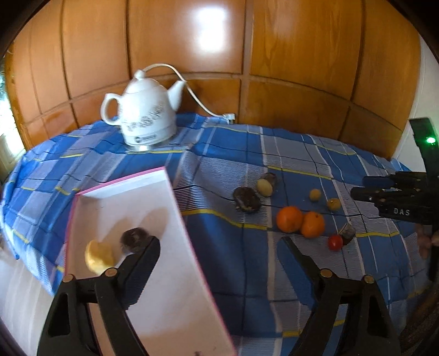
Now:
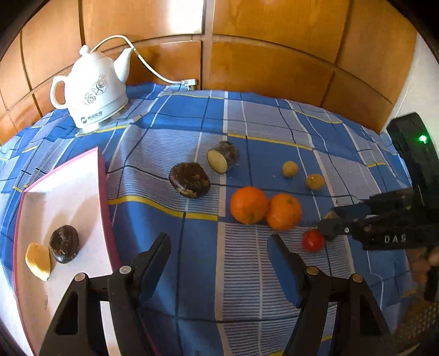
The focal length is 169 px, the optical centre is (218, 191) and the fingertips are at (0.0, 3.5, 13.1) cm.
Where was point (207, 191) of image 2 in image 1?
[258, 209]
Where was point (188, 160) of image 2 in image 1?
[240, 185]
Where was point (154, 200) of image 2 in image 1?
[221, 213]
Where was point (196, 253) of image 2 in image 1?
[253, 252]
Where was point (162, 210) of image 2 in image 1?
[227, 221]
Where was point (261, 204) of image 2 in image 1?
[298, 218]
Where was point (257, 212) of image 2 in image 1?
[296, 223]
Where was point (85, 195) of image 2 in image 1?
[152, 205]
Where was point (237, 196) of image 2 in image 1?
[282, 212]
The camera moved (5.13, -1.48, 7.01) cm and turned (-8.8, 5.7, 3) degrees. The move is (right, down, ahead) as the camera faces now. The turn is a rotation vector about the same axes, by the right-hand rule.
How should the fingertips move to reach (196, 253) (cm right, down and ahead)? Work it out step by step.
In image 1: (253, 252)
Lens distortion: too large to triangulate
Depth ~ 15.8 cm
Right of the camera ~ -2.2 cm
Down from the camera ~ 6.1 cm
Offset = (right, down, depth) - fingertips = (-2.2, 6.1, 15.8) - (0.0, 3.5, 13.1) = (-2.2, 2.6, 2.7) cm
Between the fingers? no
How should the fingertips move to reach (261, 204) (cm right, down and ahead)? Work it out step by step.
In image 1: (298, 218)
Lens distortion: too large to triangulate
Depth ~ 16.7 cm
Right of the camera = (x - centre x) * depth / focal length = (261 - 218) * 16.7 / 169 = 4.2 cm
Down from the camera = (y - centre y) * depth / focal length = (204 - 191) * 16.7 / 169 = 1.3 cm
Offset = (right, down, depth) - fingertips = (4.2, 1.3, 16.7) - (0.0, 3.5, 13.1) = (4.2, -2.2, 3.6) cm
Between the fingers? no
